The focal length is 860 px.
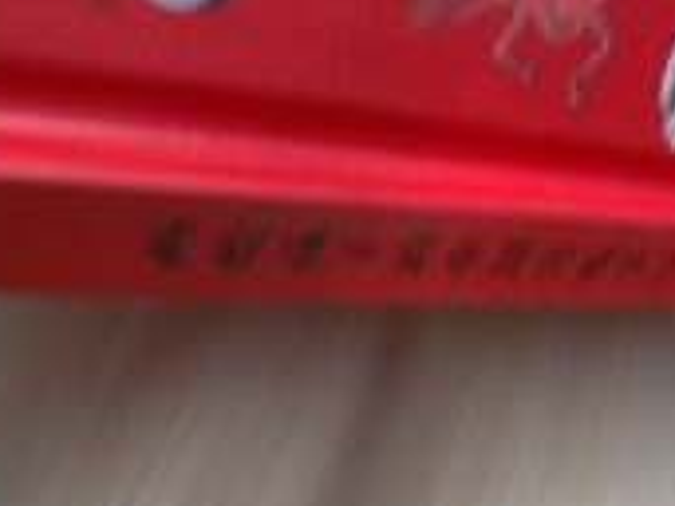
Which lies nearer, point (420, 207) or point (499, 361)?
point (420, 207)

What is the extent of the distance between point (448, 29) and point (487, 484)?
0.391 ft

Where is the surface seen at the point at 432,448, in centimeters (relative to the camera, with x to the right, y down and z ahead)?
(1.9, 4.1, 18.1)

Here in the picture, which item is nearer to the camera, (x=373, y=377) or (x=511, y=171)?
(x=511, y=171)

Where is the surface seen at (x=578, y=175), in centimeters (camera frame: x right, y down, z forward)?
(2.5, -0.8, 9.4)

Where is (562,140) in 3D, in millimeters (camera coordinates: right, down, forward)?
(23, -12, 93)

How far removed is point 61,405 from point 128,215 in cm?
10.7

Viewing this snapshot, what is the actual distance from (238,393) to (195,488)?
0.02 meters

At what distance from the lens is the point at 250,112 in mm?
76

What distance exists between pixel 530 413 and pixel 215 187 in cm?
14.2

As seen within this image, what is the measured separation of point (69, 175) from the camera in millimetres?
63

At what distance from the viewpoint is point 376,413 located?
7.18 inches

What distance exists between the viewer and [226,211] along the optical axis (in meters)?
0.07

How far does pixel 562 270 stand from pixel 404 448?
0.10m

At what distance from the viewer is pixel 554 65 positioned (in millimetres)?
90

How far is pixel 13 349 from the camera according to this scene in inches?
6.51

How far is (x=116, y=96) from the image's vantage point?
0.07 metres

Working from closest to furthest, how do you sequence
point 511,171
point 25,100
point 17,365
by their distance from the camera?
point 25,100, point 511,171, point 17,365

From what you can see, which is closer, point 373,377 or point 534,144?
point 534,144

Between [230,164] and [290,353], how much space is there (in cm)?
11.6

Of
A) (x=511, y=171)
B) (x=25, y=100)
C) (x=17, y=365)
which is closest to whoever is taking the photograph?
(x=25, y=100)

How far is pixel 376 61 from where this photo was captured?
0.266 feet

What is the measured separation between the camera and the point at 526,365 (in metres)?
0.20
